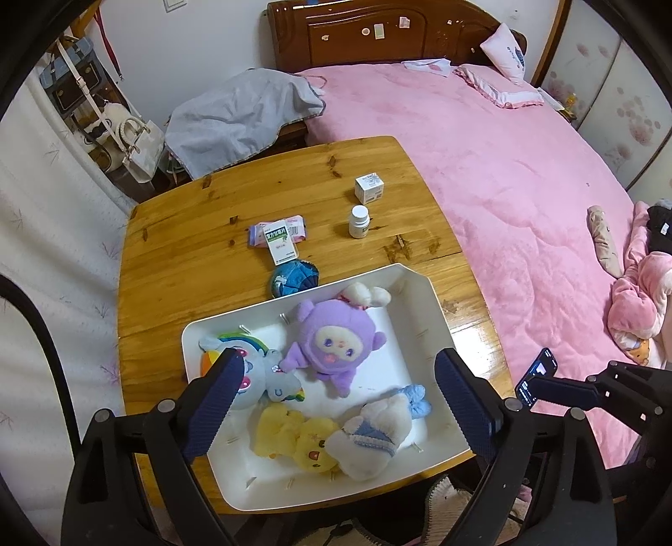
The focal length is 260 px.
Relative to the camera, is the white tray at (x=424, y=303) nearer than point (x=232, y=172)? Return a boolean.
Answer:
true
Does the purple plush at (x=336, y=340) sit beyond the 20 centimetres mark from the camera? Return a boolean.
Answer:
true
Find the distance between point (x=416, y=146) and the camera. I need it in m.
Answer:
0.665 metres
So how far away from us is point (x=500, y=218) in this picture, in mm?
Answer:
587 millimetres
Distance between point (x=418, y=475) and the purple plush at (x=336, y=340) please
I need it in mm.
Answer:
237 millimetres
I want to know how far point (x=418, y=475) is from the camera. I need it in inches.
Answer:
10.8 inches
